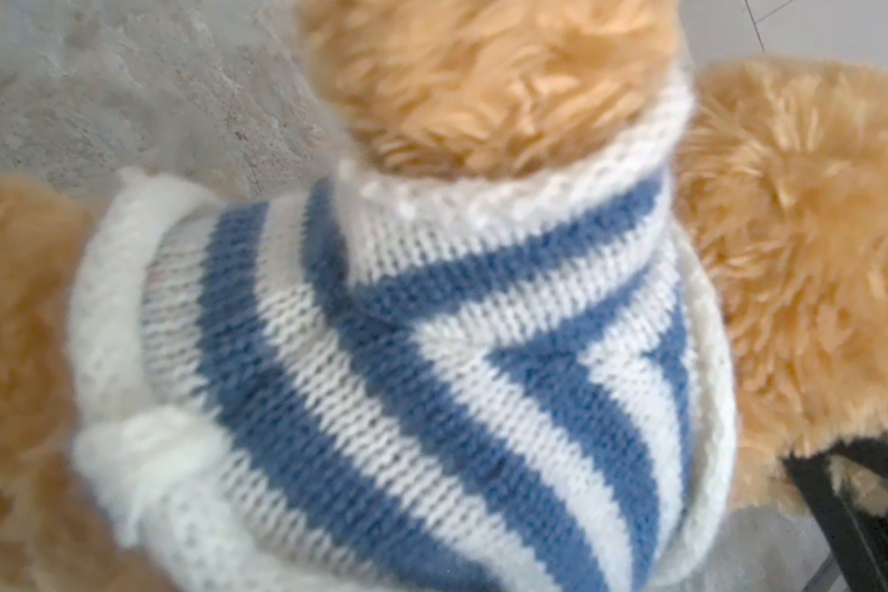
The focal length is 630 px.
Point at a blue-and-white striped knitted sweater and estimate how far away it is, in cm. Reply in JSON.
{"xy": [406, 385], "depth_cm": 7.5}
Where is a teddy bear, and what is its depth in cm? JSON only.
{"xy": [468, 19], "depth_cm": 6.8}
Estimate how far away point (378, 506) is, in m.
0.073
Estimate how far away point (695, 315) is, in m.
0.105
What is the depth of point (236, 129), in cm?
28.0
